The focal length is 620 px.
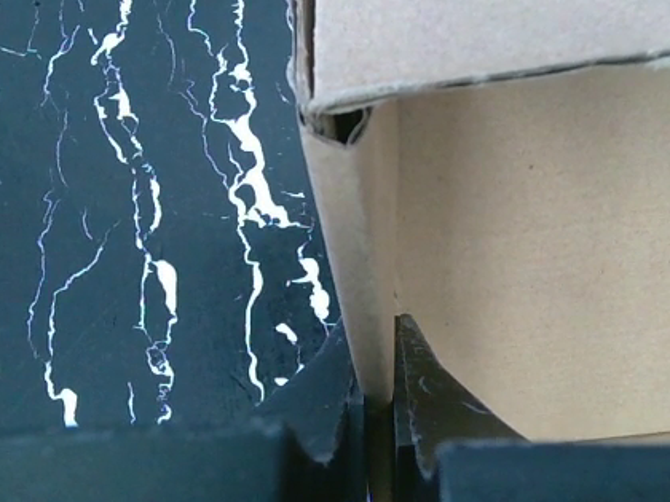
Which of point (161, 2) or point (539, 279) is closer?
point (539, 279)

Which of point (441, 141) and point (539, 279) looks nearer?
point (441, 141)

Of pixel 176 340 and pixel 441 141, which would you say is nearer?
pixel 441 141

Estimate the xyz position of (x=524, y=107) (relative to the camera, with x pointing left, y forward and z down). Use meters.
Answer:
(-0.049, 0.155, -0.037)

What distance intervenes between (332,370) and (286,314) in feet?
0.57

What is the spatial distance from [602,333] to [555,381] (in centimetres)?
2.4

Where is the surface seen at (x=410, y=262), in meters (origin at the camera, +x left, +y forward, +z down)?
(-0.022, 0.178, 0.003)

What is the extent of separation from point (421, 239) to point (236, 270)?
0.13m

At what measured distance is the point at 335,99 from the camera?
8.0cm

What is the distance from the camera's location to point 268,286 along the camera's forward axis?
28.2cm

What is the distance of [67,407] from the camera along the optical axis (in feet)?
0.97

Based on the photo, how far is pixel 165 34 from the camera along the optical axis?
1.086 feet

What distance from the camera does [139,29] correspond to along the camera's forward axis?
33.6 cm

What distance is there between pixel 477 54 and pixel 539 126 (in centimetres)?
8.4

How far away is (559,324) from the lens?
0.620 ft

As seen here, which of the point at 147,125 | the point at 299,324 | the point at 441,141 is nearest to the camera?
the point at 441,141

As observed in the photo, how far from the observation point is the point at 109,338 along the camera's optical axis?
299mm

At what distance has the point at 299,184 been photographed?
0.29 m

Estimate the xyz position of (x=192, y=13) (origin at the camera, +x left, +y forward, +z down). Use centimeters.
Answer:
(7.4, 32.9, -12.4)

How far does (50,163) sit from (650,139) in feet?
0.95

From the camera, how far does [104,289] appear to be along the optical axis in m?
0.31

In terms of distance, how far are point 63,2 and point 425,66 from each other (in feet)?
1.11

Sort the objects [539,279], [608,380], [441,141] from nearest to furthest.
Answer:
1. [441,141]
2. [539,279]
3. [608,380]
